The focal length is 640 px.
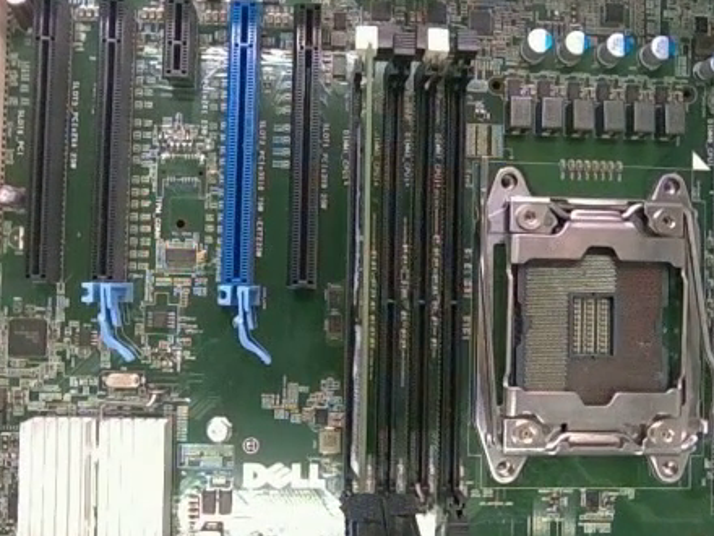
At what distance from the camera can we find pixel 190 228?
0.207 meters

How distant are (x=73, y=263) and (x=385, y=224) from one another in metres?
0.101

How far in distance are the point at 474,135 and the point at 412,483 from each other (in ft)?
0.379

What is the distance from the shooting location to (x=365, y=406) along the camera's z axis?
202 mm

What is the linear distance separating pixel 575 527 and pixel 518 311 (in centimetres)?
7.4

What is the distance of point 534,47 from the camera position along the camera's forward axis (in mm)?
210

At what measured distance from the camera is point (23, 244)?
7.98 inches

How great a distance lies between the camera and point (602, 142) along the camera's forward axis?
0.712 ft

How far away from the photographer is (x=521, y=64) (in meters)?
0.217

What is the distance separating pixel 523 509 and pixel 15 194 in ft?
0.624

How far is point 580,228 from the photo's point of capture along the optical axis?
0.208 meters

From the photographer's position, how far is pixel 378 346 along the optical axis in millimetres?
207

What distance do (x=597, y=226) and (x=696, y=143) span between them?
0.161 ft

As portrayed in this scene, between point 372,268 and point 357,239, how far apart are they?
1.1 centimetres

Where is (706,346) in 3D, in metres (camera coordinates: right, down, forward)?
(0.115, 0.026, 0.211)

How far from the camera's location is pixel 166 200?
0.679ft

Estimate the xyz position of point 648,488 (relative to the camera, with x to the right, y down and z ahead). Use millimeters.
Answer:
(97, 74, 213)

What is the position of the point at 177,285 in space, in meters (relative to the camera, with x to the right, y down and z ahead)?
(-0.058, 0.006, 0.206)
